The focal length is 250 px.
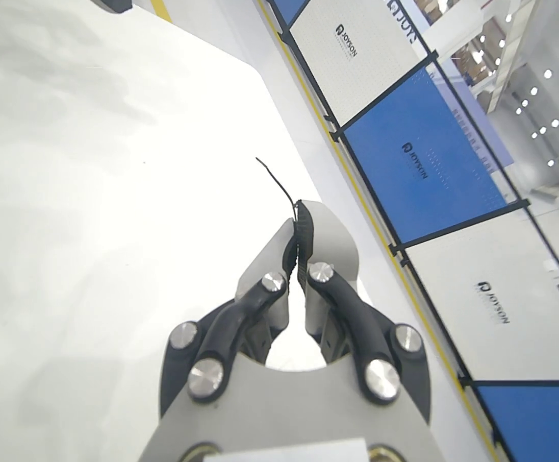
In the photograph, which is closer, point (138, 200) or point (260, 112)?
point (138, 200)

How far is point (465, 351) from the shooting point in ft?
6.278

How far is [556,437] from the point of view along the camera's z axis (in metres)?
1.552

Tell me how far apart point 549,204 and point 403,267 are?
4150mm

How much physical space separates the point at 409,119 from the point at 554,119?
465.9cm

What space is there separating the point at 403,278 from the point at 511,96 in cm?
523.6

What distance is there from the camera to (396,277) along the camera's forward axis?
215.2 centimetres

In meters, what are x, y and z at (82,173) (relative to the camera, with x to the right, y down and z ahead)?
(-0.219, -0.065, 0.277)

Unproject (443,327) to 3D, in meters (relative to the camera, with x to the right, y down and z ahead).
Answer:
(1.532, 0.889, 2.019)

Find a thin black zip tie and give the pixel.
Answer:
[277,180]

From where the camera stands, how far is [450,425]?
1.576 metres

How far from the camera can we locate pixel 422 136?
193.7 centimetres

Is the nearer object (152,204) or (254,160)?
(152,204)

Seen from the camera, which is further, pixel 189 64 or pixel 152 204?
pixel 189 64

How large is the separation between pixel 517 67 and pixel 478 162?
15.730 ft

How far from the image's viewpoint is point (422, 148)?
1955mm

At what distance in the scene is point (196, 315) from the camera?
0.968ft

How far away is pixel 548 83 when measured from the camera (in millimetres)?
3807
